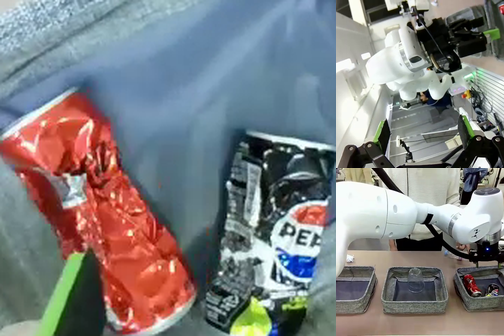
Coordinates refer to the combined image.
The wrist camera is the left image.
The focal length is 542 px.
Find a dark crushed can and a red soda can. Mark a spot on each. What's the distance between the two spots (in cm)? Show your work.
Dark crushed can: at (274, 235), depth ≈ 27.1 cm
Red soda can: at (94, 214), depth ≈ 25.3 cm
Offset in the image plane ≈ 8.9 cm
Depth offset = 27.1 - 25.3 = 1.8 cm
Total distance = √(offset in the image plane² + depth offset²) = √(8.9² + 1.8²) = 9.1 cm
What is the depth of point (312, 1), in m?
0.301
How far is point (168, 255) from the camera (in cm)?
26.2
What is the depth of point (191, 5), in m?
0.286
